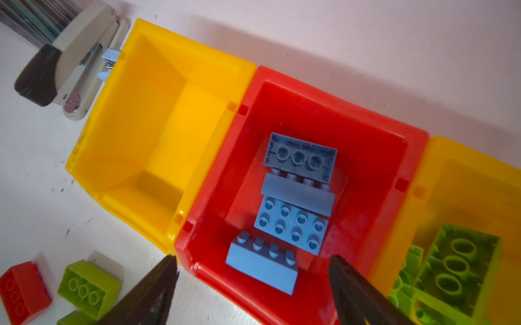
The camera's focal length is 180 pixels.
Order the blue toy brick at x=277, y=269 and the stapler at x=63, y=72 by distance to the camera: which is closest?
The blue toy brick.
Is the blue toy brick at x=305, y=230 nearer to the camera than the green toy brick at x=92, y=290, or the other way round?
The blue toy brick.
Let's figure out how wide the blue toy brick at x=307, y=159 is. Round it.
Around 3 centimetres.
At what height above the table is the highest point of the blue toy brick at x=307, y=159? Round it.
Around 3 centimetres.
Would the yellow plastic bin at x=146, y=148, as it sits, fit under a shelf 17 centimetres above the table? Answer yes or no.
Yes.
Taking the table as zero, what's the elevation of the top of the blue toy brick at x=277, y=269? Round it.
Around 4 centimetres.
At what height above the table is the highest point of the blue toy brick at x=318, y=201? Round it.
Around 4 centimetres.
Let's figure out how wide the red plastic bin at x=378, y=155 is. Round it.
Around 12 centimetres.
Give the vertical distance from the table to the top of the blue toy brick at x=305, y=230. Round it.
Around 3 centimetres.
